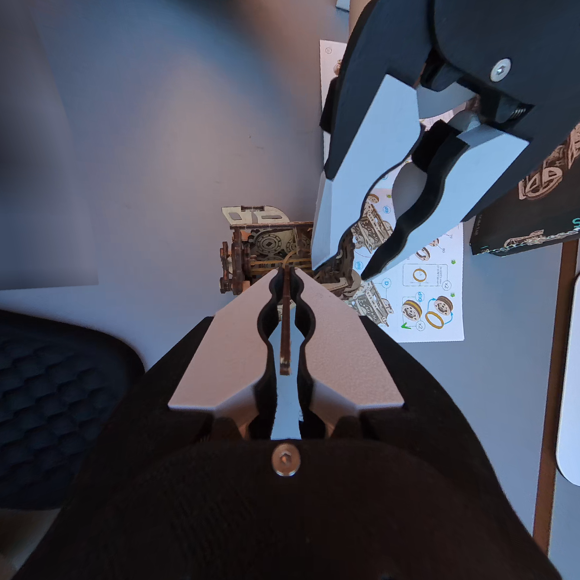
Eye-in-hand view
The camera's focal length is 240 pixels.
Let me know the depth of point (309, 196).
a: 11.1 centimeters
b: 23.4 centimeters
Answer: b
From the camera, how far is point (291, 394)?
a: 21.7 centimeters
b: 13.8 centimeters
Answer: a
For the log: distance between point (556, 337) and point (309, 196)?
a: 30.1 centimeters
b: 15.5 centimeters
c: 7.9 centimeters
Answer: a
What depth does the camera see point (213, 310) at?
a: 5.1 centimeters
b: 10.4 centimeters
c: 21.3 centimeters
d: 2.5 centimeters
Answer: c
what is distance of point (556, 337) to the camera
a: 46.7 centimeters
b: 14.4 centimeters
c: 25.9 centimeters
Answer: c
